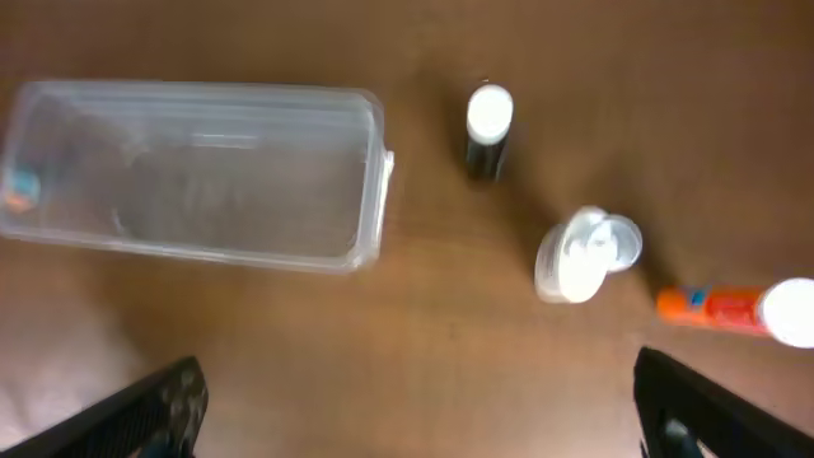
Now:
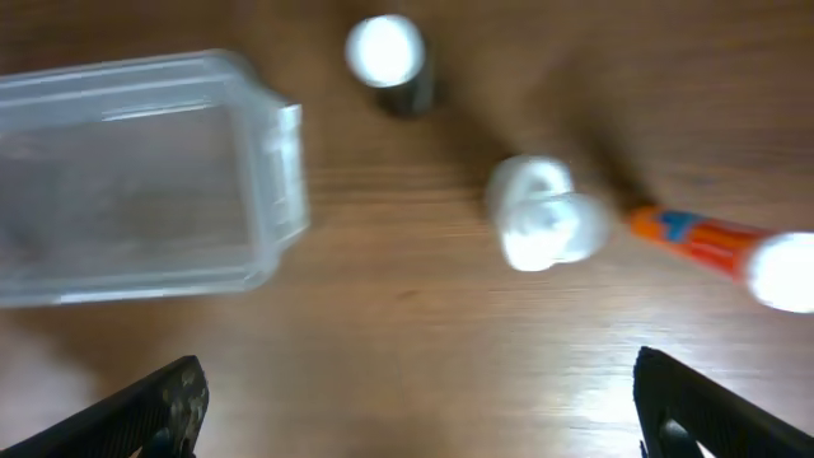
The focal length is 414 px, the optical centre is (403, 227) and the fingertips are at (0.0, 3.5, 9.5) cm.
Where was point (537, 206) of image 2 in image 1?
[589, 231]
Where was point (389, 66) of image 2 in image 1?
[492, 124]
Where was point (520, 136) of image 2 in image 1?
[569, 211]
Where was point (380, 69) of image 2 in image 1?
[486, 124]
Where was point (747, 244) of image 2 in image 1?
[757, 295]
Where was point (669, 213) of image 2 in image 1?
[690, 288]
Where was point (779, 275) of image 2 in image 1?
[785, 313]
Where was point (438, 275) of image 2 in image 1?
[481, 320]
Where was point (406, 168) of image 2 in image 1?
[471, 226]
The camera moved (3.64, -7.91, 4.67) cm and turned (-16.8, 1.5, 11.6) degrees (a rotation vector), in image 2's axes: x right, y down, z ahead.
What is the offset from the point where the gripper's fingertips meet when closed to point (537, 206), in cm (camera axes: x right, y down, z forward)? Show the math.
In image 1: (589, 231)
Lens distortion: small
With the camera's turn undone = (589, 231) rotated by (16.8, -1.5, -11.6) degrees = (570, 69)
Disparity in y = 69 − 206 = -137 px
Pixels from centre = 69 − 227 = -158 px
Depth = (focal length × move down − pixels from centre × move ahead) / disparity = (414 × (-7.91) − (-158) × 4.67) / (-137) = (-3274.74 − (-737.86)) / (-137) = -2536.88 / (-137) = 18.5 cm
Right of the camera = (x − centre x) × depth / focal length = (537 − 403) × 18.5 / 414 = 6.0 cm
Down from the camera = (y − centre y) × depth / focal length = (206 − 227) × 18.5 / 414 = -0.9 cm
From the fingertips = (right, down, depth) − fingertips = (6.0, -0.9, 18.5) − (0.0, 3.5, 9.5) = (6.0, -4.4, 9.0) cm
Is that point where the fingertips would close? no
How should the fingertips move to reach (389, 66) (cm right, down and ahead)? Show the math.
In image 1: (492, 124)
Lens distortion: small
With the camera's turn undone = (492, 124) rotated by (16.8, -1.5, -11.6) degrees = (453, -36)
Disparity in y = -36 − 66 = -102 px
Pixels from centre = -36 − 227 = -263 px
Depth = (focal length × move down − pixels from centre × move ahead) / disparity = (414 × (-7.91) − (-263) × 4.67) / (-102) = (-3274.74 − (-1228.21)) / (-102) = -2046.53 / (-102) = 20.1 cm
Right of the camera = (x − centre x) × depth / focal length = (389 − 403) × 20.1 / 414 = -0.7 cm
Down from the camera = (y − centre y) × depth / focal length = (66 − 227) × 20.1 / 414 = -7.8 cm
From the fingertips = (right, down, depth) − fingertips = (-0.7, -7.8, 20.1) − (0.0, 3.5, 9.5) = (-0.7, -11.3, 10.6) cm
Is that point where the fingertips would close? no
